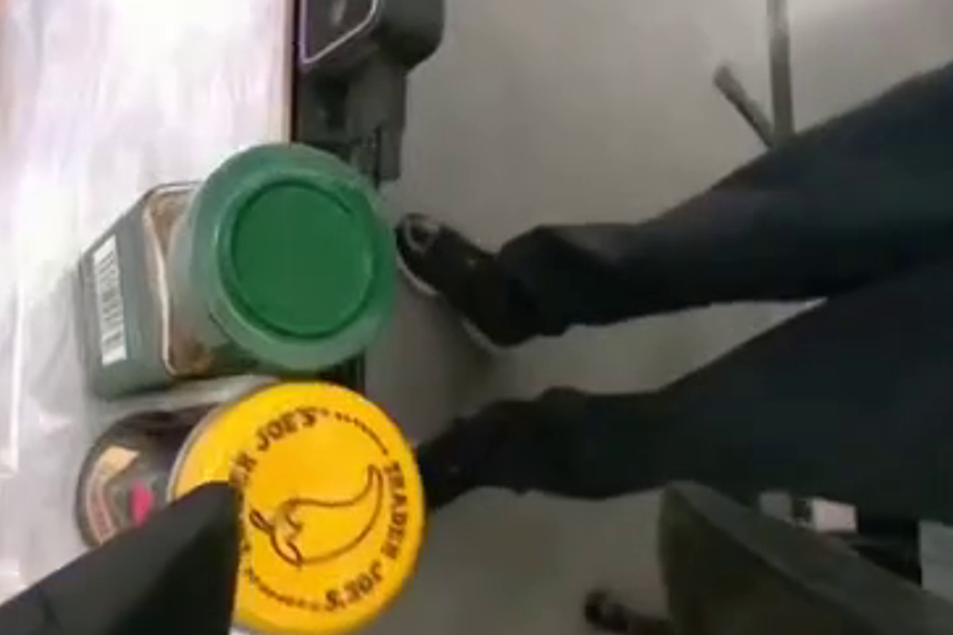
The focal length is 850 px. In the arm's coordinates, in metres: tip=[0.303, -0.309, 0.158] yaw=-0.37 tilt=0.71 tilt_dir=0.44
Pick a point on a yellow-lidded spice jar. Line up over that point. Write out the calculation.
Yellow-lidded spice jar: pixel (300, 510)
Where the gripper would land: (314, 520)
Gap right in the image ≈ -0.003 m
Gap up in the image ≈ 0.002 m
Image right, in the arm's axes = (cos(yaw), sin(yaw)) = (cos(-0.37), sin(-0.37)) = (0.932, -0.362)
Image up, in the arm's axes = (-sin(yaw), cos(yaw)) = (0.362, 0.932)
Move = gap right * image right + gap up * image up = -0.003 * (0.932, -0.362) + 0.002 * (0.362, 0.932) = (-0.002, 0.003) m
Target = tip + move = (0.303, -0.309) + (-0.002, 0.003) = (0.301, -0.306) m
Distance to move = sqrt((-0.002)^2 + 0.003^2) = 0.004 m
Lined up before the move (within 0.02 m)? 0.004 < 0.02, so yes
